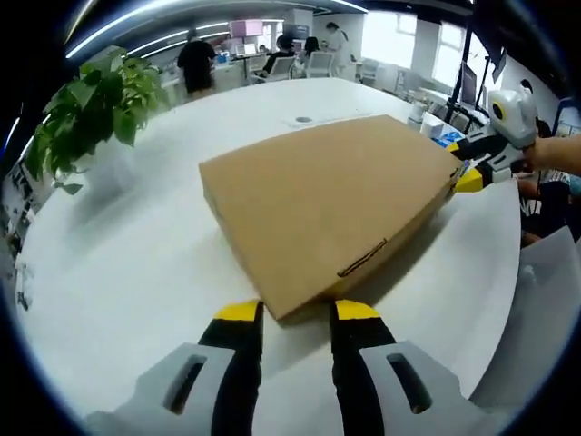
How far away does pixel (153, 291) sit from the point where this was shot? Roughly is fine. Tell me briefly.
About 16 cm.

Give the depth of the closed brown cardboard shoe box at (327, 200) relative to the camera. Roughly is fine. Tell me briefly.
The closed brown cardboard shoe box at (327, 200) sits about 13 cm away.

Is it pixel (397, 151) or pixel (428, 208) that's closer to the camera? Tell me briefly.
Pixel (428, 208), it seems.

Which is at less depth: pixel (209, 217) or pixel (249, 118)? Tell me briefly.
It's pixel (209, 217).

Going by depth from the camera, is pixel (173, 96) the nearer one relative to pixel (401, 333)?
no

